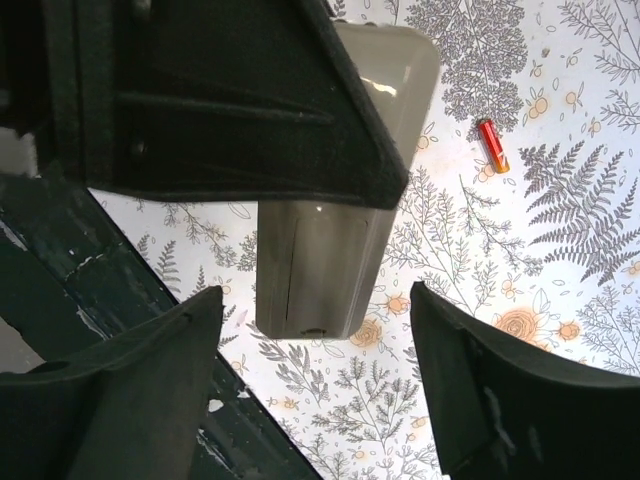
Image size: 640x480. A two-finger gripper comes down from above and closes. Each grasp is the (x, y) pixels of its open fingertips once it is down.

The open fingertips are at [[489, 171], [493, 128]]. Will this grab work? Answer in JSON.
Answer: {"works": false, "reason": "too_narrow"}

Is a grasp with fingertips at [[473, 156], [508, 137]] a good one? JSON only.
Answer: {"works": true}

